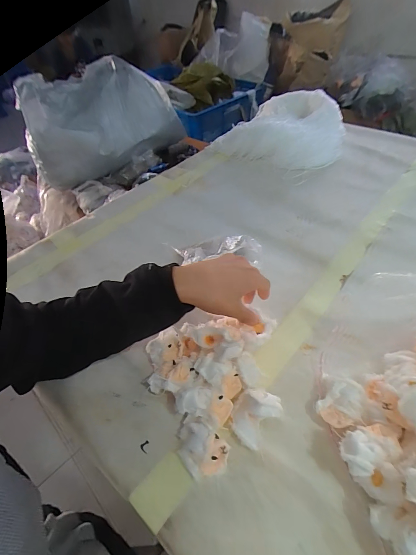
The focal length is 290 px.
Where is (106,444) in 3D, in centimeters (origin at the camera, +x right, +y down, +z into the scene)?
(-12.5, 20.5, 36.2)

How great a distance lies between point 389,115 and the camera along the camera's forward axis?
6.475 ft

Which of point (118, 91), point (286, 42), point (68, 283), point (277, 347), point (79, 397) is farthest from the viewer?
point (286, 42)

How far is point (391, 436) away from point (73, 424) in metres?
0.372

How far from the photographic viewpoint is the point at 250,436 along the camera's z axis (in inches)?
13.68

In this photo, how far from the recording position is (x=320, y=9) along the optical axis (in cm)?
211.1

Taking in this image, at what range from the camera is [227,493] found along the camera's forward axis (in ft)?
1.061

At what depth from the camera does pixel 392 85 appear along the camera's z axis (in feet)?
5.946

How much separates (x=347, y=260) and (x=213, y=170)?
0.419 metres

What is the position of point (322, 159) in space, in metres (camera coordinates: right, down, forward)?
(0.297, -0.306, 0.764)

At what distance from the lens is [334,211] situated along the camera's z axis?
2.124 ft

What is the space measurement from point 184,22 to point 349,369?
2571 mm

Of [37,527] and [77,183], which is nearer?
[37,527]

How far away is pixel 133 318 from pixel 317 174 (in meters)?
0.617

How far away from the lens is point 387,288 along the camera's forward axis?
1.171 feet

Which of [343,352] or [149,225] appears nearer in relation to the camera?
[343,352]

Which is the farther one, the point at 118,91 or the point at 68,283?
the point at 118,91

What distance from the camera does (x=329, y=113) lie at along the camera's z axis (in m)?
0.838

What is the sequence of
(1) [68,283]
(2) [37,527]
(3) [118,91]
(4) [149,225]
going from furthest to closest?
(3) [118,91]
(4) [149,225]
(1) [68,283]
(2) [37,527]

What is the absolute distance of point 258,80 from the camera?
1820 mm

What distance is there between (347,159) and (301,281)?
449 mm

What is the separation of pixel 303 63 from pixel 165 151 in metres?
1.214

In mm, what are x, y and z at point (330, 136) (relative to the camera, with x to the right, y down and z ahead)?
(331, -379, 790)
